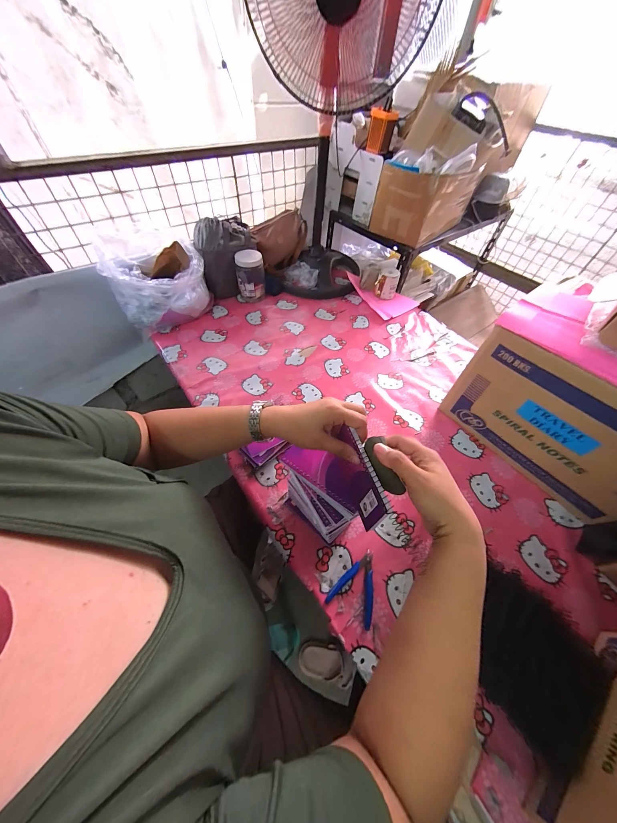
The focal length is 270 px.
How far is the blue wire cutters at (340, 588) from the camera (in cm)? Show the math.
Edges: (367, 553), (367, 631)
Actual size: about 14.8 cm
Size in the image = 631 - 553 = 78 px
Depth = focal length * actual size / size in the image = 270 * 14.8 / 78 = 51.2 cm
